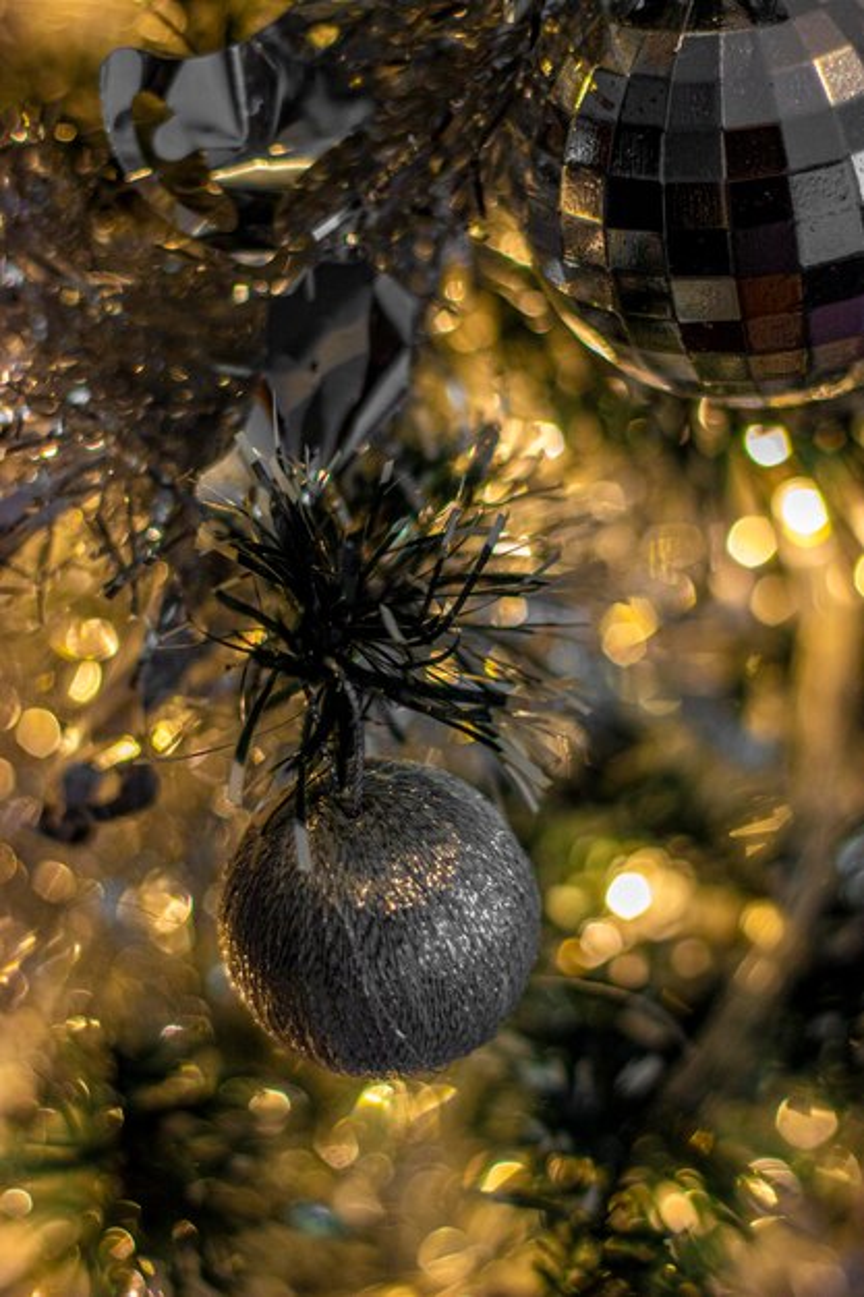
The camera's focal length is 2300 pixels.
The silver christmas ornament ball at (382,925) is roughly 0.059m across.
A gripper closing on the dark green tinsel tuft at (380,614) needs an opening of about 0.070m.
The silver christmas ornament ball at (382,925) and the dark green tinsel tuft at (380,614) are 0.057m apart.
